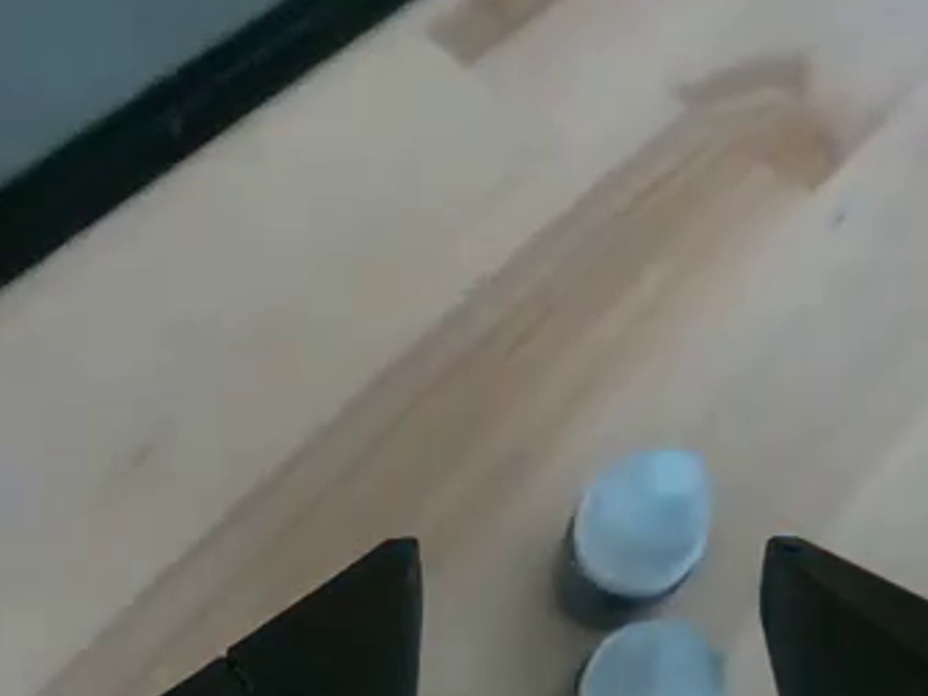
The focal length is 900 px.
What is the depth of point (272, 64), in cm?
19.2
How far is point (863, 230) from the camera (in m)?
0.184
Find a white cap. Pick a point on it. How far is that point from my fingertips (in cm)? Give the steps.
Where the fingertips would meet: pixel (610, 590), depth ≈ 10.9 cm
White cap: pixel (650, 498), depth ≈ 11.3 cm
Forward = object depth - fingertip depth = 11.3 - 10.9 = 0.4 cm
Right of the fingertips ≈ 0.5 cm
Down from the fingertips ≈ -1.1 cm
Straight-line distance = √(forward² + right² + down²) = √(0.4² + 0.5² + (-1.1)²) = 1.3 cm
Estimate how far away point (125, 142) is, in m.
0.181
